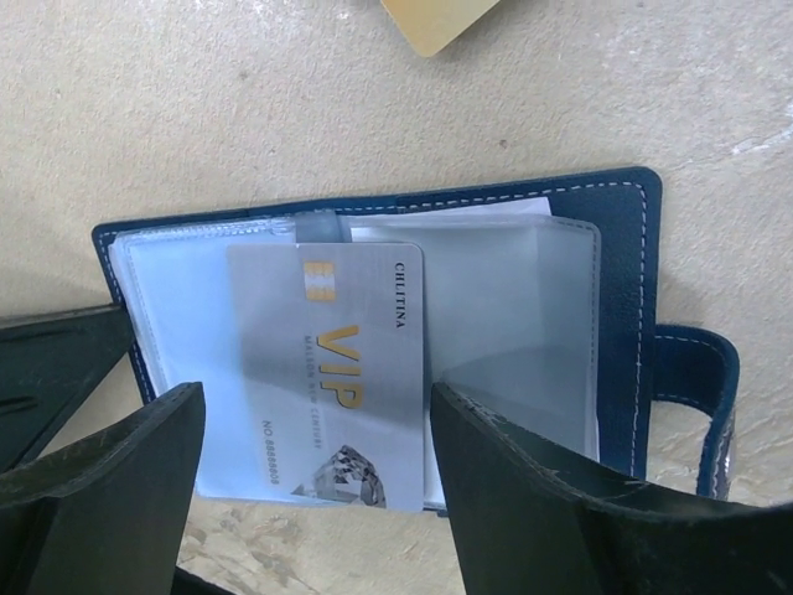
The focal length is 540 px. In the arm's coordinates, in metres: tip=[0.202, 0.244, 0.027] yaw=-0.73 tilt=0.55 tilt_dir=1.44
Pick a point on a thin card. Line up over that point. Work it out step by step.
Thin card: at (325, 296)
Where the gripper would land: (326, 383)
Offset right in the picture ≈ 0.000 m
Offset up in the picture ≈ 0.027 m
Picture right, in the arm's axes = (cos(yaw), sin(yaw)) = (cos(-0.73), sin(-0.73)) = (0.745, -0.667)
Picture up, in the arm's axes = (-sin(yaw), cos(yaw)) = (0.667, 0.745)
Move = offset right × picture right + offset up × picture up = 0.000 × (0.745, -0.667) + 0.027 × (0.667, 0.745) = (0.018, 0.020) m
Target = tip + move = (0.202, 0.244) + (0.018, 0.020) = (0.220, 0.264) m
Length of the move = √(0.018² + 0.020²) = 0.027 m
Lined up before moving (within 0.02 m)? 0.027 ≥ 0.02, so no
